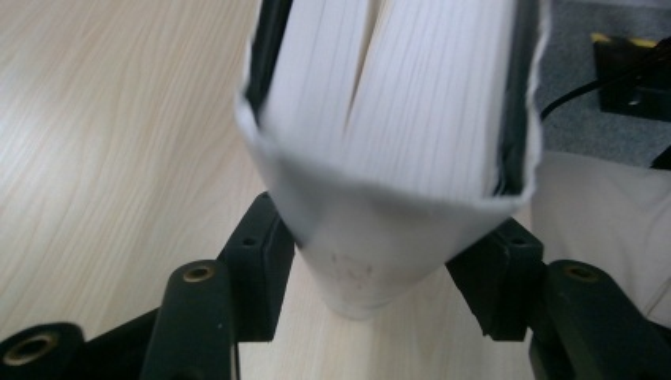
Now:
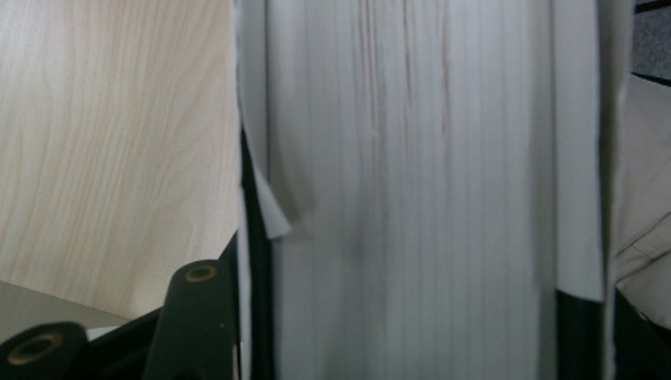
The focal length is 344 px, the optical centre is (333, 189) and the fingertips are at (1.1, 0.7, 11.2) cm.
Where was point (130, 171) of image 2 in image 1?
[145, 233]
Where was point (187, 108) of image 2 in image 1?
[208, 176]
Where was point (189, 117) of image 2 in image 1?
[209, 184]
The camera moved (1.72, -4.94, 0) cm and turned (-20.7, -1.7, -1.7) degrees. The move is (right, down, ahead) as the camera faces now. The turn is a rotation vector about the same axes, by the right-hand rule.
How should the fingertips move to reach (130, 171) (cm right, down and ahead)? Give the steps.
In image 1: (145, 233)
Lens distortion: small
Corrected for the turn = (145, 233) rotated by (20.7, 1.7, 1.7) degrees = (155, 102)
Shift in y = 102 - 171 = -69 px
Pixels from centre = 102 - 189 = -87 px
Depth = (focal length * move down - pixels from centre * move ahead) / shift = (344 * (-4.94) - (-87) * 0) / (-69) = (-1699.36 - 0) / (-69) = -1699.36 / (-69) = 24.6 cm
Right of the camera ~ -14.7 cm
Down from the camera ~ -1.3 cm
Offset = (right, down, depth) - fingertips = (-14.7, -1.3, 24.6) - (1.1, 0.7, 11.2) = (-15.8, -2.0, 13.4) cm
Would closing now pinch that exact spot? no
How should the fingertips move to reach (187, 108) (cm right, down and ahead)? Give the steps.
In image 1: (208, 176)
Lens distortion: small
Corrected for the turn = (208, 176) rotated by (20.7, 1.7, 1.7) degrees = (212, 41)
Shift in y = 41 - 108 = -67 px
Pixels from centre = 41 - 189 = -148 px
Depth = (focal length * move down - pixels from centre * move ahead) / shift = (344 * (-4.94) - (-148) * 0) / (-67) = (-1699.36 - 0) / (-67) = -1699.36 / (-67) = 25.4 cm
Right of the camera = (x - centre x) * depth / focal length = (187 - 333) * 25.4 / 344 = -10.8 cm
Down from the camera = (y - centre y) * depth / focal length = (108 - 189) * 25.4 / 344 = -6.0 cm
Offset = (right, down, depth) - fingertips = (-10.8, -6.0, 25.4) - (1.1, 0.7, 11.2) = (-11.9, -6.7, 14.2) cm
Would closing now pinch that exact spot? no
